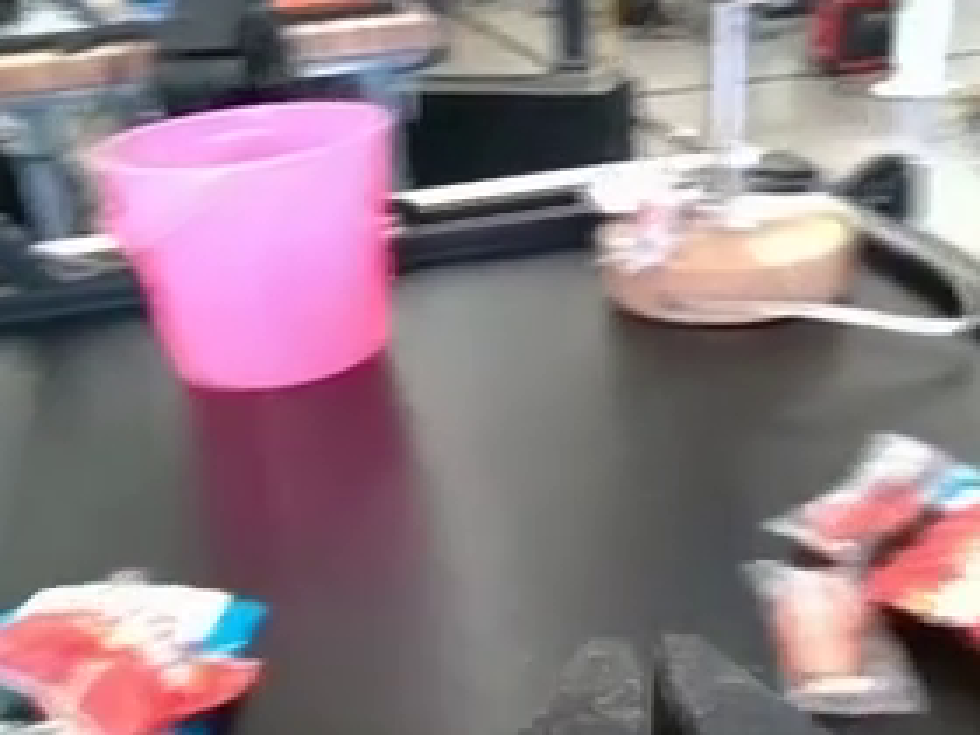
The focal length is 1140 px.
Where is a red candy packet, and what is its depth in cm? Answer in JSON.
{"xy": [848, 673], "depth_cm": 34.5}
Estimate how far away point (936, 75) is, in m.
3.964
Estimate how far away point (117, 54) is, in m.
1.872
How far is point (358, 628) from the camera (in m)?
0.393
